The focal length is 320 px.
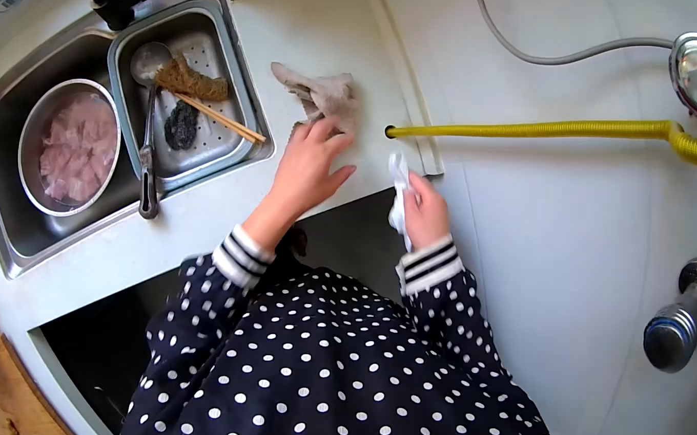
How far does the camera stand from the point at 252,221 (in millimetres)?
344

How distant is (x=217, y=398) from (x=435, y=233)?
30.6 centimetres

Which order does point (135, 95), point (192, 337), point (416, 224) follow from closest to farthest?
point (192, 337)
point (416, 224)
point (135, 95)

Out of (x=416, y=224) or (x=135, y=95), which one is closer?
(x=416, y=224)

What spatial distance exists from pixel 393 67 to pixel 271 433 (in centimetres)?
54.9

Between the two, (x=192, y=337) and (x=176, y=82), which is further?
(x=176, y=82)

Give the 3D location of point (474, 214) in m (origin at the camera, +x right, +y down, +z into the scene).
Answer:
(0.205, -0.006, 0.482)

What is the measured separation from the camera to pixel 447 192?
1.720 ft

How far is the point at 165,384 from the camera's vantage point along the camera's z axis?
19.6 cm

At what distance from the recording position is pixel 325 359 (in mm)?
256

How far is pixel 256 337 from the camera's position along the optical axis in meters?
0.28

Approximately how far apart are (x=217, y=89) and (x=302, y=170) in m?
0.29

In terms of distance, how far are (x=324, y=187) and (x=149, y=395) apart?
0.28 m

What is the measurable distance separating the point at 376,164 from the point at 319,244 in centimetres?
86.9

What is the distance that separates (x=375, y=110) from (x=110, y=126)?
0.55 m

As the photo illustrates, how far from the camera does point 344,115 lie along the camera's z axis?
0.46 metres

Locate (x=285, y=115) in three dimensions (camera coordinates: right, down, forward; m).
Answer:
(-0.096, -0.159, 0.464)

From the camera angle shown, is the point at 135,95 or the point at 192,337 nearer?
the point at 192,337

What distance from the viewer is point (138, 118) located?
44.1 centimetres

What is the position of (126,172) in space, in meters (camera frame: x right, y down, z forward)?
(-0.426, -0.095, 0.494)

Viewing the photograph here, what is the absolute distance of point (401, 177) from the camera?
42.7 centimetres

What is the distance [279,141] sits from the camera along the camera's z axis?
0.47 metres

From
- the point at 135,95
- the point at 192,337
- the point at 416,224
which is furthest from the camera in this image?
the point at 135,95
